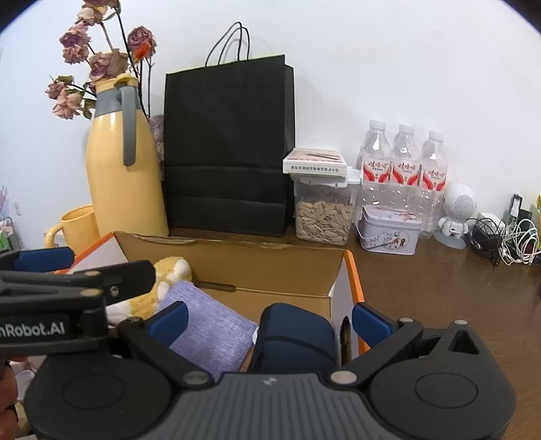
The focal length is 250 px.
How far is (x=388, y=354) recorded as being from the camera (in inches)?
2.57

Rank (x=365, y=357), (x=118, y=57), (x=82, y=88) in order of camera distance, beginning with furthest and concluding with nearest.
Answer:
1. (x=82, y=88)
2. (x=118, y=57)
3. (x=365, y=357)

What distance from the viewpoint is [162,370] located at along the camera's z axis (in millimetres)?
58

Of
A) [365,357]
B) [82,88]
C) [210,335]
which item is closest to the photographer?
[365,357]

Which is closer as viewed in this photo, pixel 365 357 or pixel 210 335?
pixel 365 357

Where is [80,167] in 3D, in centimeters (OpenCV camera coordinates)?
(-65.5, -26.3, 65.4)

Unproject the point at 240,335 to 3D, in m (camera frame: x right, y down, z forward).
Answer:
(-0.029, 0.089, 0.232)

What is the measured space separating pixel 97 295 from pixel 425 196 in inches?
20.43

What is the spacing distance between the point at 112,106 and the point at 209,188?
24.3 centimetres

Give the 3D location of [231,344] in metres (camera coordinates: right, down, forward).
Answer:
(-0.038, 0.094, 0.223)

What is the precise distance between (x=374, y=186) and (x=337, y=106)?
0.585 ft

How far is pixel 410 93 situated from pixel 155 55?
0.605 metres

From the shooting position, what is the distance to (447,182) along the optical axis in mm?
435

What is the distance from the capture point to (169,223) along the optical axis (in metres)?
0.517

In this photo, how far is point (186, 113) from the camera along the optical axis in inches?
16.31

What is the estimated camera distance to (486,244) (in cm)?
39.2

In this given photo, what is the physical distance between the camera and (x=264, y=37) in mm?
399

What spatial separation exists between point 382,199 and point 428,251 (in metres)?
0.136

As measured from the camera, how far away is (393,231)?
391 mm

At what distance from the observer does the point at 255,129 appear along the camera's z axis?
395 millimetres

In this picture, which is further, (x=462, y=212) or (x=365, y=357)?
(x=462, y=212)

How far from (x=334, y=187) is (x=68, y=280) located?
378 mm
